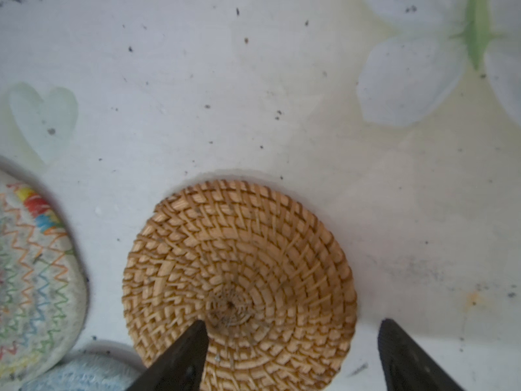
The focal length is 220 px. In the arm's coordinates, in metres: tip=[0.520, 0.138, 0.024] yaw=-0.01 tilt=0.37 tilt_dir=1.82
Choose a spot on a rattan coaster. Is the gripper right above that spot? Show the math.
Rattan coaster: pixel (237, 261)
Where the gripper would land: (291, 326)
Error right in the image ≈ -0.024 m
Error up in the image ≈ 0.028 m
Image right, in the arm's axes = (cos(yaw), sin(yaw)) = (cos(-0.01), sin(-0.01)) = (1.000, -0.010)
Image up, in the arm's axes = (-sin(yaw), cos(yaw)) = (0.010, 1.000)
Move = error right × image right + error up × image up = -0.024 × (1.000, -0.010) + 0.028 × (0.010, 1.000) = (-0.024, 0.028) m
New position = tip + move = (0.520, 0.138) + (-0.024, 0.028) = (0.496, 0.166) m
Length of the move = √((-0.024)² + 0.028²) = 0.037 m
Lined up (within 0.02 m)? 0.037 ≥ 0.02, so no
